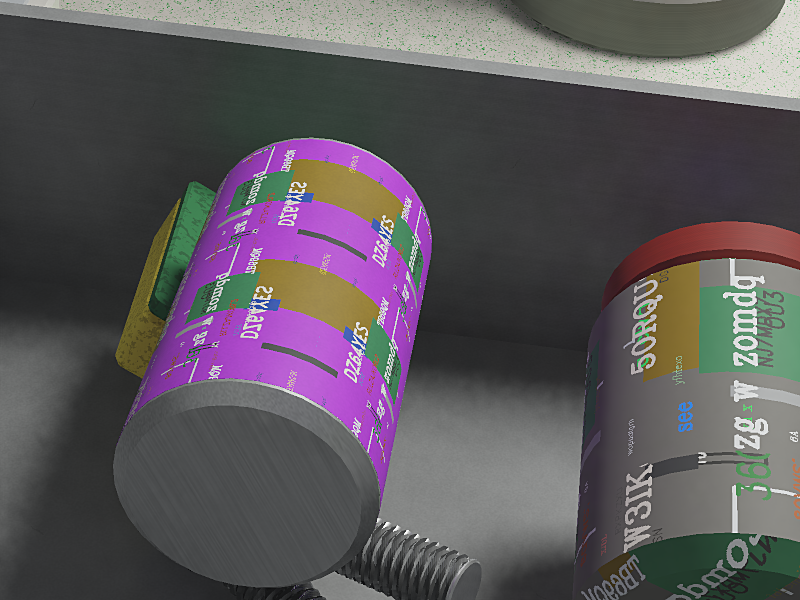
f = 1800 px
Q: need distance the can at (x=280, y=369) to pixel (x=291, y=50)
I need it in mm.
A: about 180 mm
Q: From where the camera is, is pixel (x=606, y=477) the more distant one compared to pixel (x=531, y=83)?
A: no
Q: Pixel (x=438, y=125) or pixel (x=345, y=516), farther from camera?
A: pixel (x=438, y=125)
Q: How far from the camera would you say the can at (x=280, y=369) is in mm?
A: about 426 mm
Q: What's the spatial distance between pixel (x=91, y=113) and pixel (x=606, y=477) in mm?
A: about 233 mm
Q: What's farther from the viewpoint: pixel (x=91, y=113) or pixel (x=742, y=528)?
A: pixel (x=91, y=113)
